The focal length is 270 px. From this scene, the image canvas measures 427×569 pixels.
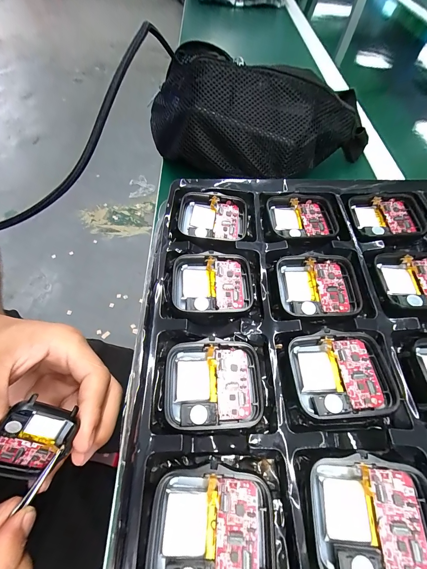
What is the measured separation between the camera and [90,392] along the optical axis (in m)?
0.166

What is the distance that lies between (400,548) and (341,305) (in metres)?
0.094

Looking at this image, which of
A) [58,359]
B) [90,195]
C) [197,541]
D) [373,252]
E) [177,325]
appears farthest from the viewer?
[90,195]

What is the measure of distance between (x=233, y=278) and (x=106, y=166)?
5.007 feet

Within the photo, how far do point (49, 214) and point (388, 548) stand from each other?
144.0 centimetres

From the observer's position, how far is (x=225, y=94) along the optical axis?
11.56 inches

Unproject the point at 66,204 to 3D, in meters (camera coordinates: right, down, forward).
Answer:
(-0.691, -0.377, 1.246)

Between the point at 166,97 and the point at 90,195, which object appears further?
the point at 90,195

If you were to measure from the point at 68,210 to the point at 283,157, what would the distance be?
4.009ft

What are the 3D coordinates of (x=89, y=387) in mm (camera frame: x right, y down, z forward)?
(-78, 65, 167)

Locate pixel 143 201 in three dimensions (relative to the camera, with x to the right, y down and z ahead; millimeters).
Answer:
(-341, -406, 1295)

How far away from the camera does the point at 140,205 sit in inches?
50.15

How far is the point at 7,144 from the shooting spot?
1.498 meters

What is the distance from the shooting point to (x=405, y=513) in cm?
9.5

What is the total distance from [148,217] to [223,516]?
49.15 inches

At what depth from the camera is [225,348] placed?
128 mm

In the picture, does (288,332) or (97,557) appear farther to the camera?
(97,557)

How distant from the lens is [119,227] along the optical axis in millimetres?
1205

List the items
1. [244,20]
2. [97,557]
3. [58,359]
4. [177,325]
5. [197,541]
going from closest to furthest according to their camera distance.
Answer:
[197,541]
[177,325]
[58,359]
[97,557]
[244,20]

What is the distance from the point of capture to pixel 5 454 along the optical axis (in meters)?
0.144

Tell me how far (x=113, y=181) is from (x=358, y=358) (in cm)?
146.5

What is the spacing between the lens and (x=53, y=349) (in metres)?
0.181
